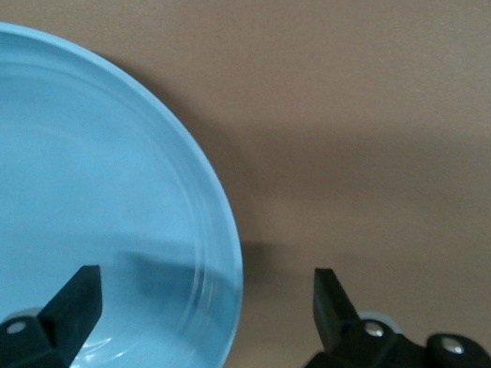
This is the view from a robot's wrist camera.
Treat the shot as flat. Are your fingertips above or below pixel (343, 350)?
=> The fingertips appear above pixel (343, 350) in the shot.
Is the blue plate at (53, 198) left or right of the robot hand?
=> For the blue plate at (53, 198), it's left.
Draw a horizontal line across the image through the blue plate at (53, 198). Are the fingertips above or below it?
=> In the image, the fingertips are below the blue plate at (53, 198).
